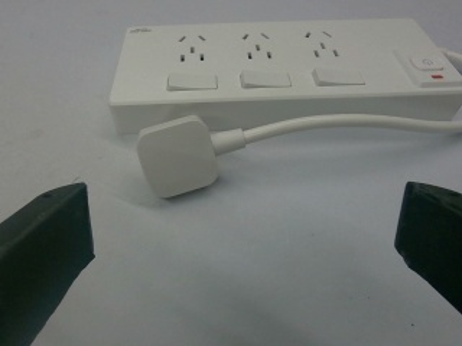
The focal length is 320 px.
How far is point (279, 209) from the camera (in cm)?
16.4
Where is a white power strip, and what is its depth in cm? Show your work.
Position in the image: (253, 75)
Edges: (115, 80), (455, 69)
Apparent span = √((455 − 115)² + (80 − 69)²) = 340 px
Actual span ≈ 20.9 cm
Distance from the camera = focal length × actual span ÷ apparent span = 320 × 20.9 ÷ 340 = 19.7 cm
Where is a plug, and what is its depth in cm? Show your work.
Position in the image: (178, 147)
Edges: (141, 167), (243, 136)
Apparent span = √((243 − 141)² + (167 − 136)²) = 107 px
Actual span ≈ 5.3 cm
Distance from the camera = focal length × actual span ÷ apparent span = 320 × 5.3 ÷ 107 = 15.9 cm
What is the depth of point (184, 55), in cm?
20.8
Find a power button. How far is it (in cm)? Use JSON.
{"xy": [425, 62], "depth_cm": 19.4}
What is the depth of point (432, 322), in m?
0.130
